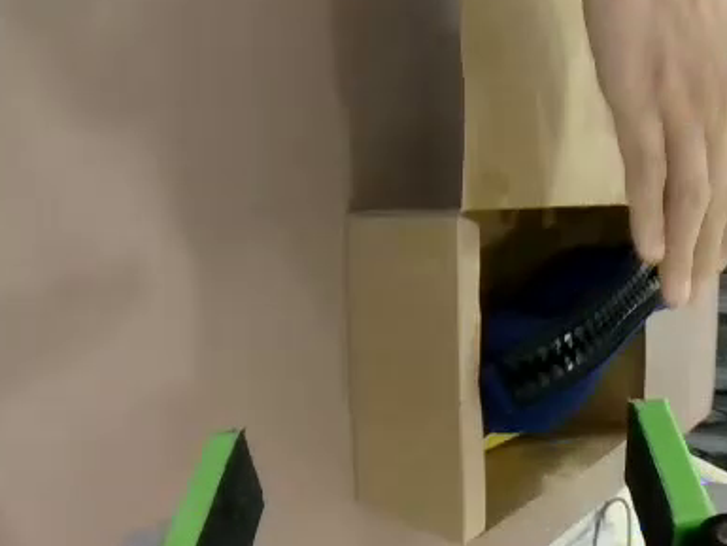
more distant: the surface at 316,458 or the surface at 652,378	The surface at 652,378
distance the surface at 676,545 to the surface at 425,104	37 centimeters
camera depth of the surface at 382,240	37 centimeters
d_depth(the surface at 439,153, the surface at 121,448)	15 centimeters
